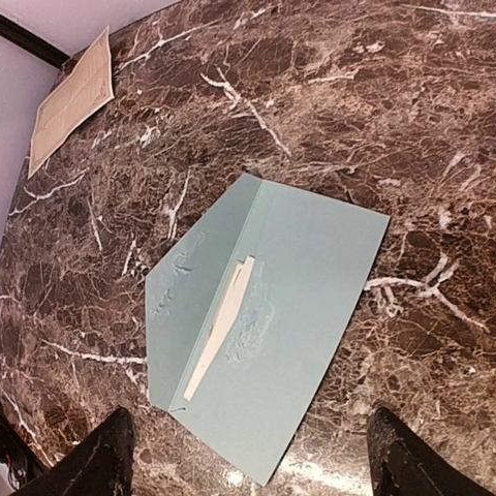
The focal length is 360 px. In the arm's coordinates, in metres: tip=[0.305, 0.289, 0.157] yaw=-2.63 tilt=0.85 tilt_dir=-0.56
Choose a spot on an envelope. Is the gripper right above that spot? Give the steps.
Envelope: at (253, 295)
Where the gripper would land: (358, 379)
Error right in the picture ≈ -0.077 m
Error up in the picture ≈ 0.064 m
Picture right, in the arm's axes = (cos(yaw), sin(yaw)) = (cos(-2.63), sin(-2.63)) = (-0.872, -0.490)
Picture up, in the arm's axes = (-sin(yaw), cos(yaw)) = (0.490, -0.872)
Move = error right × picture right + error up × picture up = -0.077 × (-0.872, -0.490) + 0.064 × (0.490, -0.872) = (0.099, -0.018) m
Goal = tip + move = (0.305, 0.289) + (0.099, -0.018) = (0.404, 0.271) m
Length of the move = √(0.099² + (-0.018)²) = 0.101 m
Lined up (within 0.02 m)? 0.101 ≥ 0.02, so no
